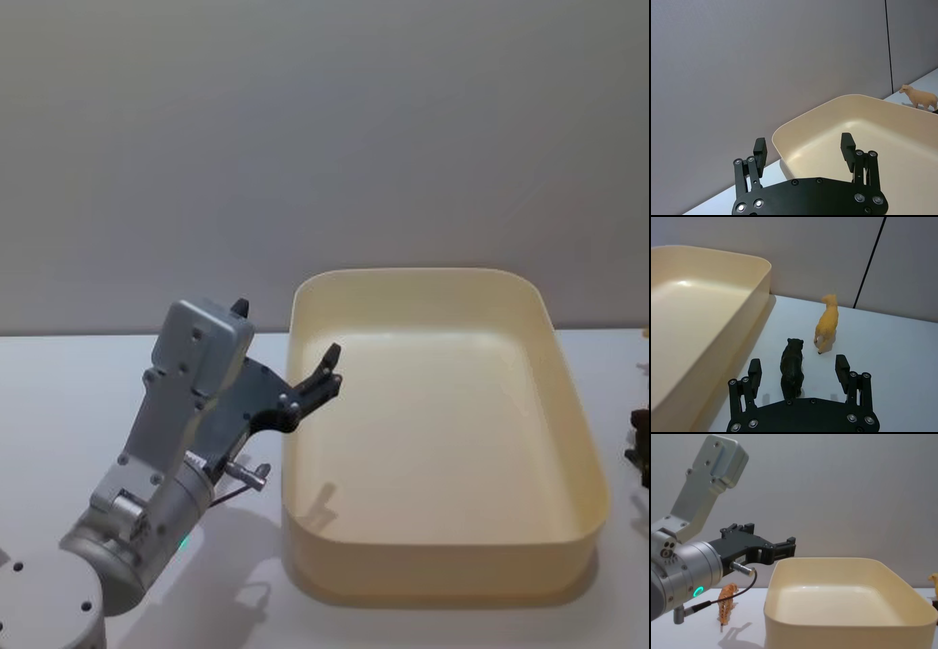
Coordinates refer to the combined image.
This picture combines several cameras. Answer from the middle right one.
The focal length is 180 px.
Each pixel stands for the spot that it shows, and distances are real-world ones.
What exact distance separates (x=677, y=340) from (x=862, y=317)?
351 mm

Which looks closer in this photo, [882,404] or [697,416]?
[697,416]

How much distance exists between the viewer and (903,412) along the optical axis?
0.780ft

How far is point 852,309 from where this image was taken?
39.8cm

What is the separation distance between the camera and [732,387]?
0.473 ft

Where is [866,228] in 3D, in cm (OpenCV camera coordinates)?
(12.8, -17.3, 31.3)

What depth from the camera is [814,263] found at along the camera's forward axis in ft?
1.20

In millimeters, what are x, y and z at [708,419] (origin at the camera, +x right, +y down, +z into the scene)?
(-105, 115, 211)

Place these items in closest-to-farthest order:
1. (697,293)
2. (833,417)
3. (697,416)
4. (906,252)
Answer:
(833,417), (697,416), (906,252), (697,293)

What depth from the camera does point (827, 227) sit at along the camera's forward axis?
1.060 ft

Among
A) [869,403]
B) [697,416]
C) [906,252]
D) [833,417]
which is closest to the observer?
[833,417]

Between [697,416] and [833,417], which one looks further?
[697,416]

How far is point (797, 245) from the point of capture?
1.150ft

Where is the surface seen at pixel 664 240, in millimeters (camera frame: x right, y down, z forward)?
(-292, -187, 389)

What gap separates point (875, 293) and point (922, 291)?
0.09 m

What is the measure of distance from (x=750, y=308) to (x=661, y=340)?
0.15 m

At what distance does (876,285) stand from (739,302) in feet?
0.96

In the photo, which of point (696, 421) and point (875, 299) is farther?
point (875, 299)

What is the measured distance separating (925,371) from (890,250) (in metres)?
0.23

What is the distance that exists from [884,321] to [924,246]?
0.15 m

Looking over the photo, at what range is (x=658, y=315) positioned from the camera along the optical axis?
316mm

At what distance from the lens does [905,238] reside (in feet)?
1.03

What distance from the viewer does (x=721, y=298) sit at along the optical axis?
1.237ft
